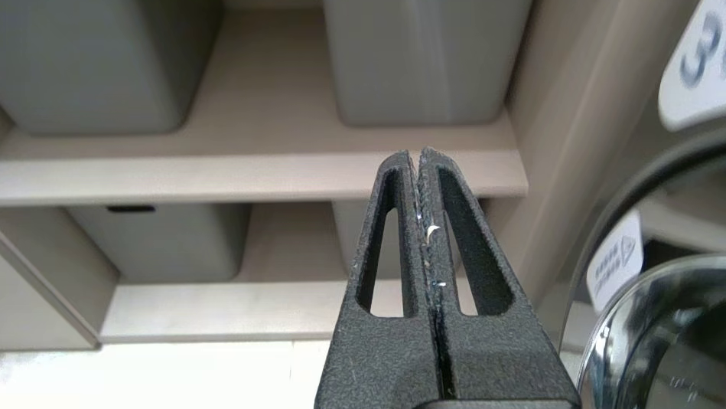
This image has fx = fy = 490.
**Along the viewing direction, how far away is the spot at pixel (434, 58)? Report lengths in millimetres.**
589 millimetres

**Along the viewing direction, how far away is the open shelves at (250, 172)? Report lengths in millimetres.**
646 millimetres

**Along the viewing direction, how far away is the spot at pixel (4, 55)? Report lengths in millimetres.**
576 millimetres

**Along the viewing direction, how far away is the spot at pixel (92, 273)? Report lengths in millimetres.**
903 millimetres

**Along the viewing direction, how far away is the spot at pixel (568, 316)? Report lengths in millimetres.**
491 millimetres

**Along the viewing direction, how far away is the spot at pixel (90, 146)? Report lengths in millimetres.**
674 millimetres

